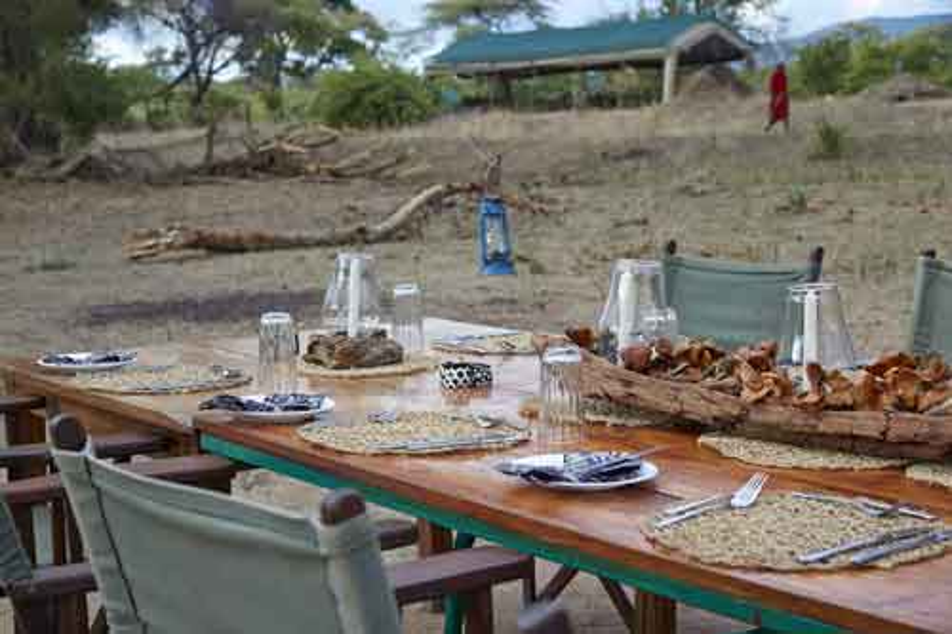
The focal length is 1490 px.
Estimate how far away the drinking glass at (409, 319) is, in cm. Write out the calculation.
Endpoints: (404, 283), (409, 356)
Actual size ~ 15.6 cm
Size in the image = sqrt((409 - 404)**2 + (356 - 283)**2) = 73 px
Depth = focal length * actual size / size in the image = 1490 * 15.6 / 73 = 318.4 cm
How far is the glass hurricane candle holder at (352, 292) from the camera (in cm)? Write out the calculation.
Endpoints: (351, 250), (351, 334)
Actual size ~ 18.0 cm
Size in the image = 334 - 250 = 84 px
Depth = focal length * actual size / size in the image = 1490 * 18.0 / 84 = 319.3 cm
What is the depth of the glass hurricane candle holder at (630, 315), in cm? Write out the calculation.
Endpoints: (642, 258), (616, 360)
Actual size ~ 18.4 cm
Size in the image = sqrt((642 - 616)**2 + (360 - 258)**2) = 105 px
Depth = focal length * actual size / size in the image = 1490 * 18.4 / 105 = 261.1 cm
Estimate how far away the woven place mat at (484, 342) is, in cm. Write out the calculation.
Endpoints: (432, 345), (536, 343)
Actual size ~ 22.6 cm
Size in the image = sqrt((536 - 432)**2 + (345 - 343)**2) = 104 px
Depth = focal length * actual size / size in the image = 1490 * 22.6 / 104 = 323.8 cm
